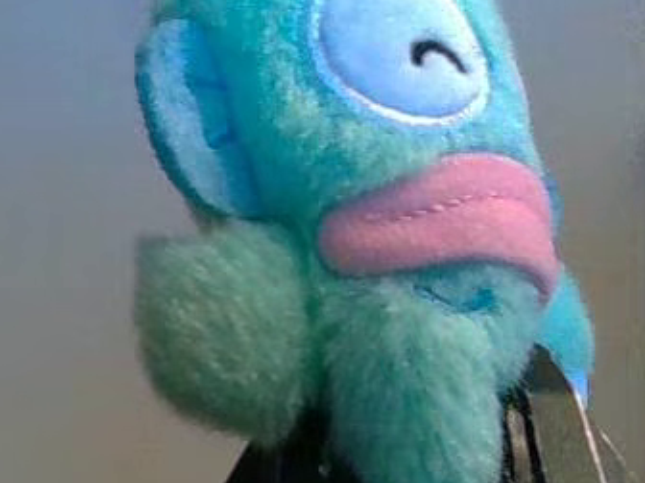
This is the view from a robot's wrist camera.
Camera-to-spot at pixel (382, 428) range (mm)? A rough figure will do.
71

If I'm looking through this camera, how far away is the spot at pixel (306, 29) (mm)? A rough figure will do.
83

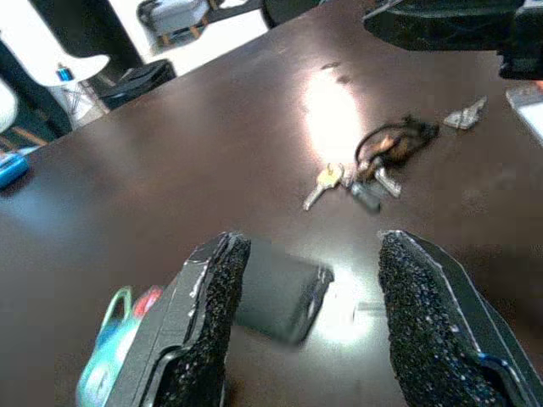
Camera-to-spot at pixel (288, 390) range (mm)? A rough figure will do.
191

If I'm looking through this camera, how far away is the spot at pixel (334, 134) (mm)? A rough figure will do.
367

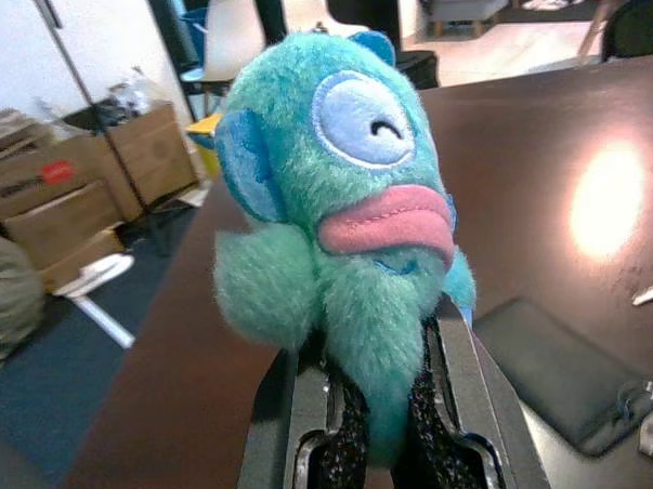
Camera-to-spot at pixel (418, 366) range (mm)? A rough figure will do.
72

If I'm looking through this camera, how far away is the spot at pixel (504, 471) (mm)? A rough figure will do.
61

